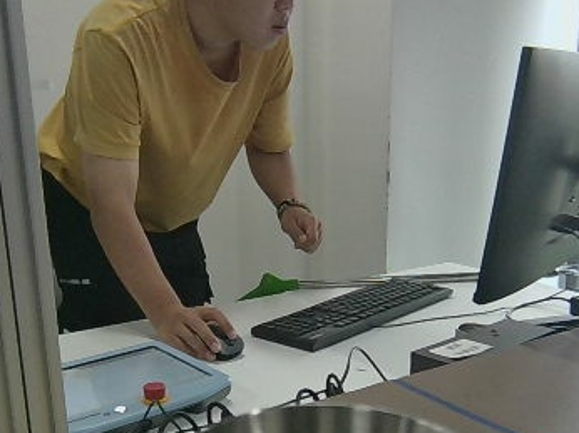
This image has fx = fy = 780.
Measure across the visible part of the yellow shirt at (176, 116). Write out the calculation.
True size ≈ 39.1 cm
Endpoints: (74, 48), (235, 155)
Size in pixels = √((235 − 74)² + (155 − 48)²) = 193 px
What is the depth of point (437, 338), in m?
1.29
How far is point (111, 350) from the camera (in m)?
1.26
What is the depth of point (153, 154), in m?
1.51
